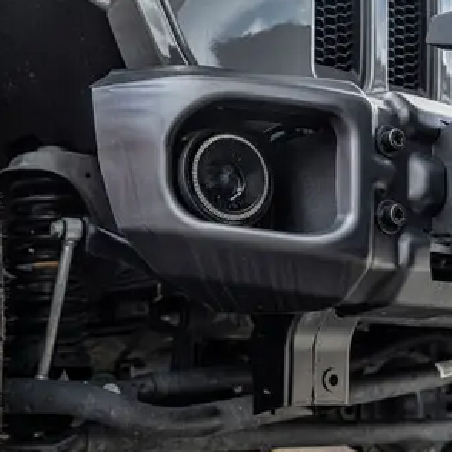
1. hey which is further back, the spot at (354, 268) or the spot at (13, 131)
The spot at (13, 131).
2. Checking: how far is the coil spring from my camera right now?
2.27 m.
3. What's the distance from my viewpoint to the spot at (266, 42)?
2.04 m.
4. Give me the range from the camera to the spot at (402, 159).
1.98 m.
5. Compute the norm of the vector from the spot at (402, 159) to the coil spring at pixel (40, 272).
0.62 m.
